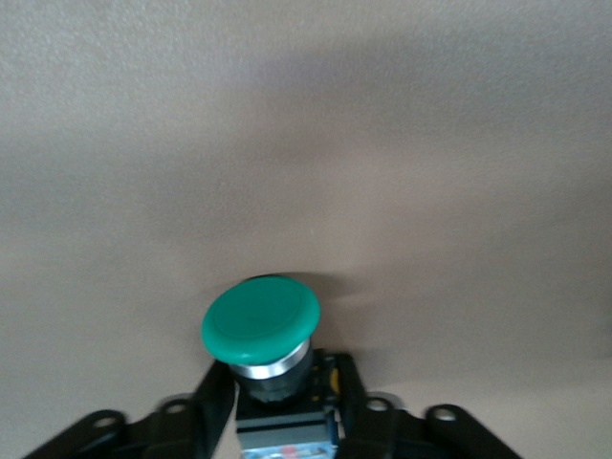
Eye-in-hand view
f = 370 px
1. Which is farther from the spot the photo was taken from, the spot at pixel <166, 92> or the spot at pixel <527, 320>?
spot at pixel <527, 320>
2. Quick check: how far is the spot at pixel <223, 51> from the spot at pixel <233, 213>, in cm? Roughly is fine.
5
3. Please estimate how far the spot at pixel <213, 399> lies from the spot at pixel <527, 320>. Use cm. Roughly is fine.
12
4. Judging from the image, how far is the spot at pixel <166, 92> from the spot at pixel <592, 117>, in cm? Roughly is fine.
13
